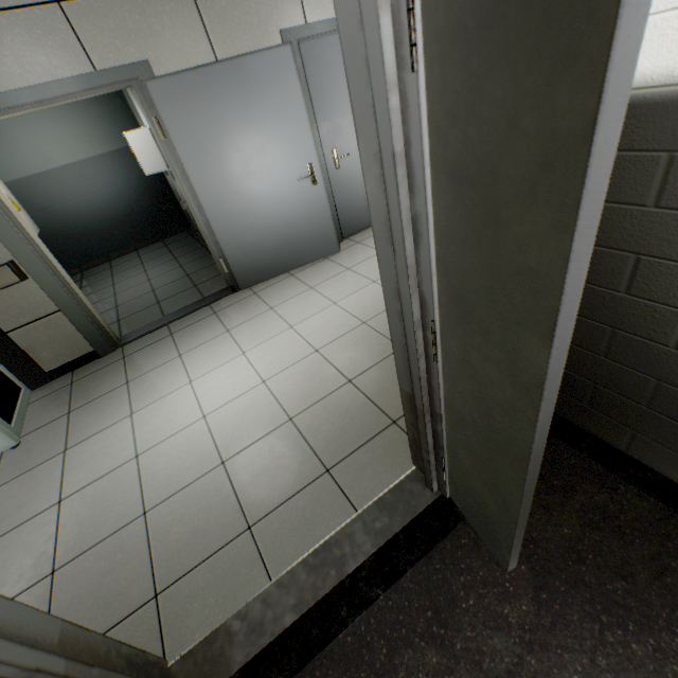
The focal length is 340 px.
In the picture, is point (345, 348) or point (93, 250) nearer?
point (345, 348)

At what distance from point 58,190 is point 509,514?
24.8ft

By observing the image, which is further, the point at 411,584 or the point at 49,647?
the point at 411,584

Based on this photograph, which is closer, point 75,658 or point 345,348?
point 75,658

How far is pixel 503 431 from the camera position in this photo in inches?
37.6

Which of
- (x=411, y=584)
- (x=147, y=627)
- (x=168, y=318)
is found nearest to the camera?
(x=411, y=584)

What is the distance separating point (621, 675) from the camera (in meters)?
1.12

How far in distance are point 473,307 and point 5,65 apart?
3711 millimetres

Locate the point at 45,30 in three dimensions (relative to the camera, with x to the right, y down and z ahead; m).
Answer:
(-2.15, -2.26, 2.48)

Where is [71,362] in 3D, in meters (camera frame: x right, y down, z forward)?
(-2.73, 0.24, 3.46)

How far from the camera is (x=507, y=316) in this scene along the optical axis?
0.74 metres

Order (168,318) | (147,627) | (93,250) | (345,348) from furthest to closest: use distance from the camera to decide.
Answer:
1. (93,250)
2. (168,318)
3. (345,348)
4. (147,627)

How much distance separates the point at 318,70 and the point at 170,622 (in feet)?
15.1

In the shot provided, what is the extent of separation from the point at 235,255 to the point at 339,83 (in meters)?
2.20

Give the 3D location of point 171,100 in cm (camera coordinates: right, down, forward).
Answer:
(-145, -206, 293)

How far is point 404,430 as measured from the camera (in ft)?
6.72

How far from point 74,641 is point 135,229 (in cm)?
688

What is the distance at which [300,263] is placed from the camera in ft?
13.5

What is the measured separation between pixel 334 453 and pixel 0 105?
3.48 meters

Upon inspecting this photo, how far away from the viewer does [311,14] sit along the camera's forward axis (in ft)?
10.9

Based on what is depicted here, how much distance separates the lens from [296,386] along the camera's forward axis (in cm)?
257

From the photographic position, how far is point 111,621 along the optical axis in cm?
160

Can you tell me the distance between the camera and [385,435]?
205 cm
